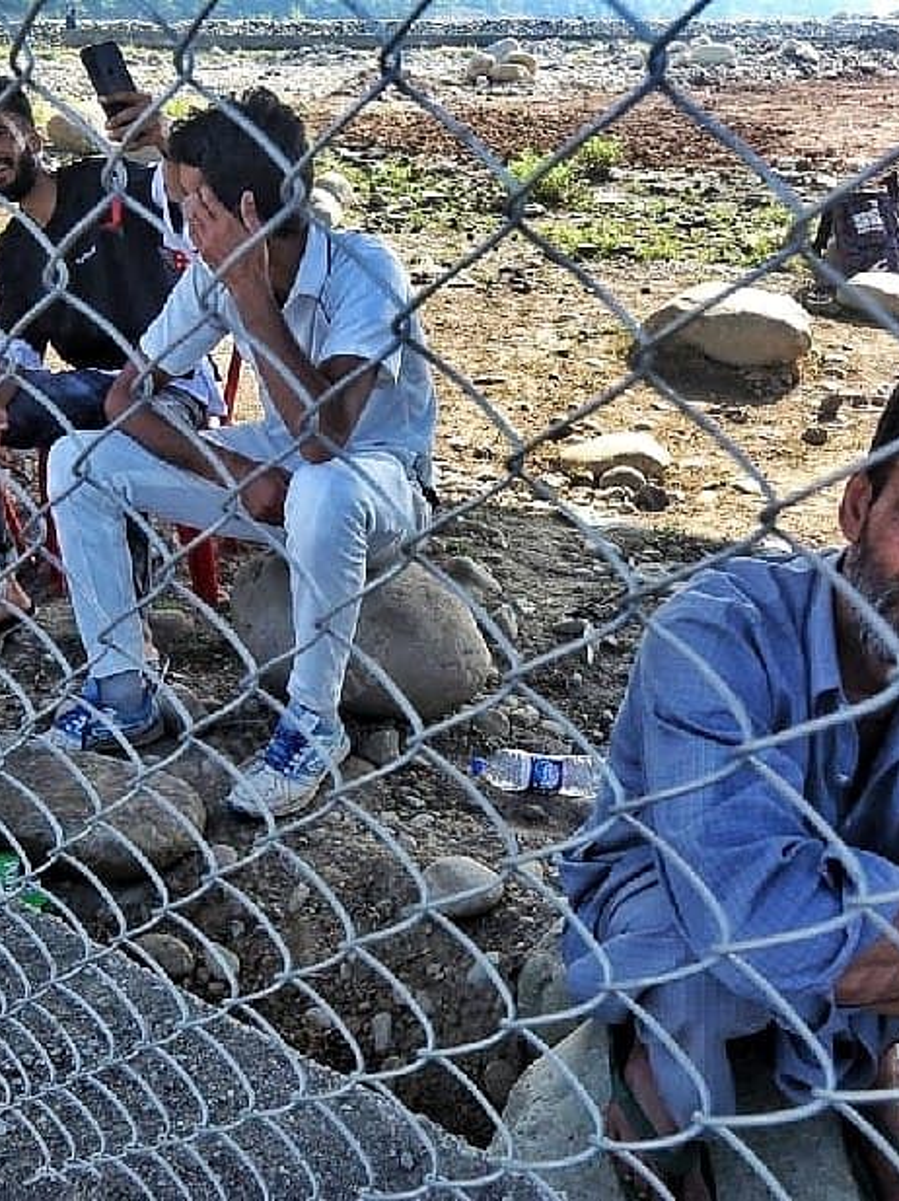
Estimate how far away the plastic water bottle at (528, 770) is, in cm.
318.8
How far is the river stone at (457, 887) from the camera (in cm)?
270.7
